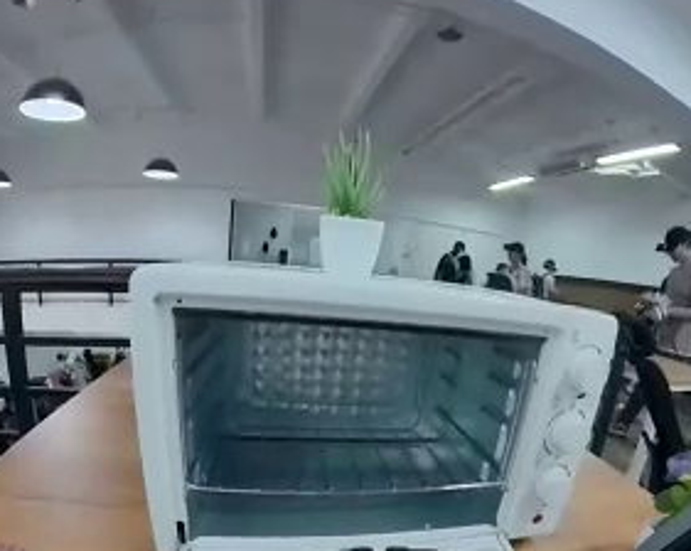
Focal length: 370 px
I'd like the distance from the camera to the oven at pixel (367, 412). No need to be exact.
about 535 millimeters
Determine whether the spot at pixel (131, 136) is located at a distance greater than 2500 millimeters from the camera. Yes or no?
yes
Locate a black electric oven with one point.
This image doesn't seem to have a black electric oven in it.
